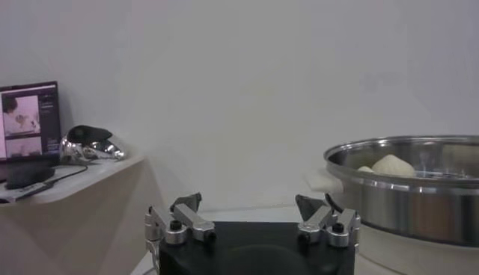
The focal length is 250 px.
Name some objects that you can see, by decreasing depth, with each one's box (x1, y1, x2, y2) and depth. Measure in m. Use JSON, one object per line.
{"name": "laptop", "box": [0, 81, 61, 182], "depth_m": 0.811}
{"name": "shiny silver object", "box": [60, 136, 126, 164], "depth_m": 0.745}
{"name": "white steamed bun", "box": [372, 155, 415, 177], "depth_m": 0.461}
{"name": "shiny silver object", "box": [324, 135, 479, 247], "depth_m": 0.261}

